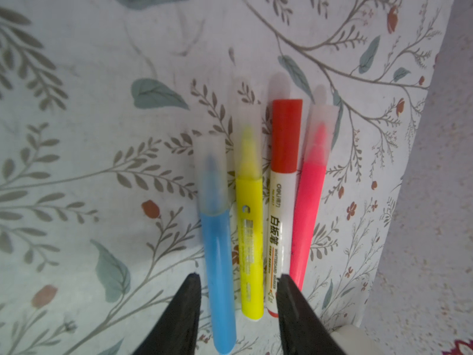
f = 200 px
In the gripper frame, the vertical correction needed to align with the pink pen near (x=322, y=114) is 0.06 m up.
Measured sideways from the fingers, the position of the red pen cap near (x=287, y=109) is 0.03 m right.
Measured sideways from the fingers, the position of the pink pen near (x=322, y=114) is 0.06 m right.
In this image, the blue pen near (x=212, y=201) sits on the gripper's left.
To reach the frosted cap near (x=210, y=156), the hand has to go left.
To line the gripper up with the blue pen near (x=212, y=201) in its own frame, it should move 0.01 m left and 0.03 m up.
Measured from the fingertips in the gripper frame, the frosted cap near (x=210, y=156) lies 0.01 m left, 0.05 m up and 0.03 m forward.
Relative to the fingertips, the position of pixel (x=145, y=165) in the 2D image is higher.
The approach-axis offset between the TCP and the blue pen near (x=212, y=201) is 0.02 m.
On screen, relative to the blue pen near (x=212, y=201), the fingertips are lower.
